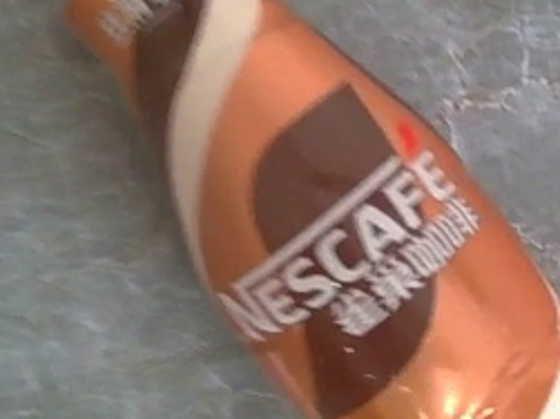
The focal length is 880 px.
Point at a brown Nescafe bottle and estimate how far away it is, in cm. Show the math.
Position in the image: (349, 244)
Endpoints: (192, 251), (390, 94)
Apparent size = √((390 - 192)² + (251 - 94)²) = 253 px
Actual size ≈ 4.8 cm
Distance from the camera = focal length × actual size / apparent size = 880 × 4.8 / 253 = 16.7 cm
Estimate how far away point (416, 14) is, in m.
0.239
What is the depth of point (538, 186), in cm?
25.6
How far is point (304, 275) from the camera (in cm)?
15.5
